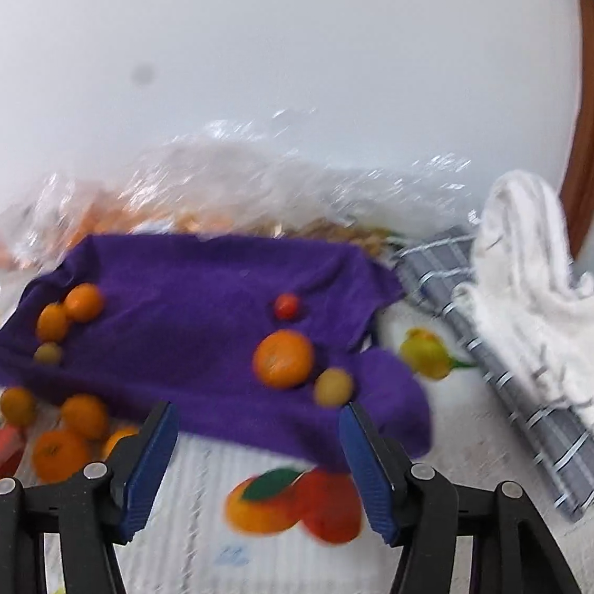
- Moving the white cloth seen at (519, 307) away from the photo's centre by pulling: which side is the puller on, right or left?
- Right
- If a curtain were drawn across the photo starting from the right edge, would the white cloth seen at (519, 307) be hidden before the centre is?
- Yes
